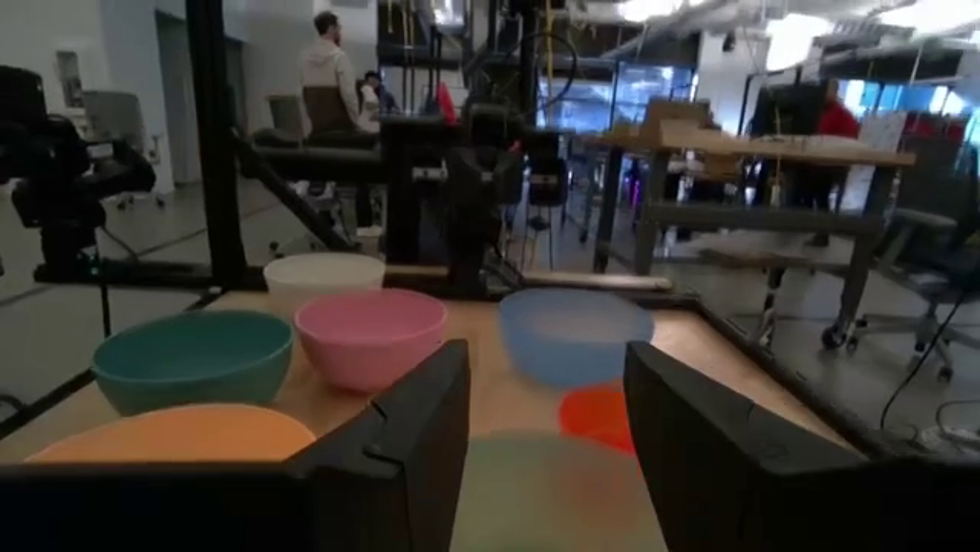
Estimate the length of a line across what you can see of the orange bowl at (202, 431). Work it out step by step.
Physical size ~ 14.5 cm
Edge pixels: (73, 435), (309, 432)
Apparent size = sqrt((309 - 73)**2 + (435 - 432)**2) = 236 px
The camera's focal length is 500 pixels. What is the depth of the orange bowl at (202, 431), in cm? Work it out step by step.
Distance from the camera = focal length * physical size / apparent size = 500 * 14.5 / 236 = 30.7 cm
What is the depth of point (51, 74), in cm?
419.7
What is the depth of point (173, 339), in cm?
44.5
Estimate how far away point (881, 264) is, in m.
2.660
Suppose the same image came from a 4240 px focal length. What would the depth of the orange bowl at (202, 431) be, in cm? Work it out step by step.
Distance from the camera = focal length * physical size / apparent size = 4240 * 14.5 / 236 = 260.5 cm
